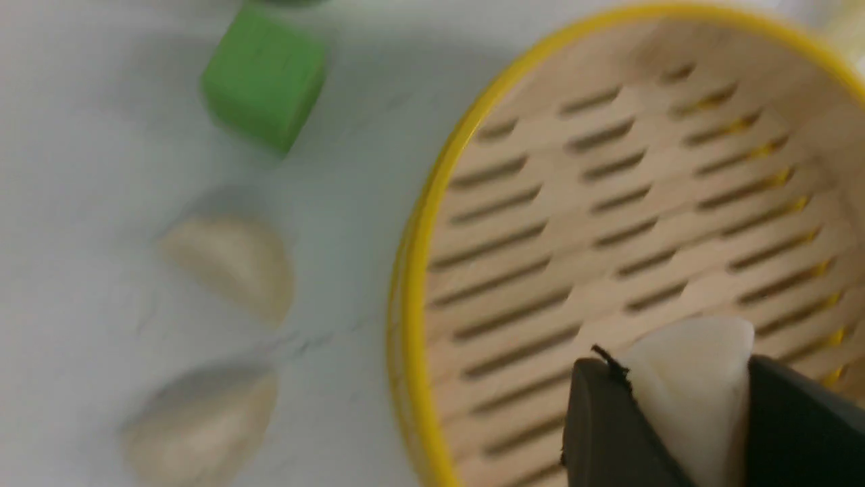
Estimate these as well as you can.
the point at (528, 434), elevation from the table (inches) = 1.3
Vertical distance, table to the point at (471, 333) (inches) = 1.2
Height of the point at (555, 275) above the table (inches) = 1.3
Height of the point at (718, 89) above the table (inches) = 1.5
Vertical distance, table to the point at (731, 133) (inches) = 1.3
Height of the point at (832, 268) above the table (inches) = 1.3
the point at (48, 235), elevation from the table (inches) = 0.0
